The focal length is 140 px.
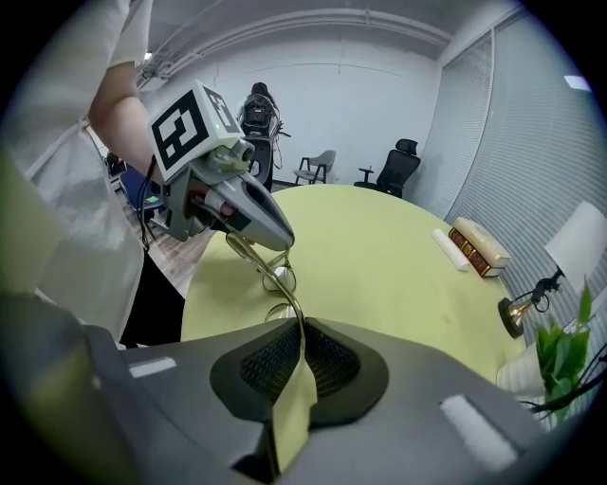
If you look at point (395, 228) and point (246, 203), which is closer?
point (246, 203)

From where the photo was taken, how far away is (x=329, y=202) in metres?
0.486

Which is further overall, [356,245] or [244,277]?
[356,245]

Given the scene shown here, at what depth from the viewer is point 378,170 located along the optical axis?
1940 mm

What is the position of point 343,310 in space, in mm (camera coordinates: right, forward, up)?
(59, 192, -95)

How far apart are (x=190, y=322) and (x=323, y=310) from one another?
0.191 metres

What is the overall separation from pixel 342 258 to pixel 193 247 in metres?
1.558

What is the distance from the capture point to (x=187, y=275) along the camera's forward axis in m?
1.022

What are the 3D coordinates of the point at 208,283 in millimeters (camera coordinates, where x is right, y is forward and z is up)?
(-156, 205, -65)

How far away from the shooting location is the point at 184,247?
1.246 meters

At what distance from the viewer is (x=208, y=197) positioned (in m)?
0.119

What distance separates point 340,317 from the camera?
0.183 m

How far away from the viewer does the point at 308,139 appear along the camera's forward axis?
2.061 metres

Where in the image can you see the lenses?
(280, 279)

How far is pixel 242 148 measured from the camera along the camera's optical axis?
0.130 metres

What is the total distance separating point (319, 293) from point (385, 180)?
7.125 feet

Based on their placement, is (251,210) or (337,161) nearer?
(251,210)

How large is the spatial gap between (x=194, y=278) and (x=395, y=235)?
1.581ft
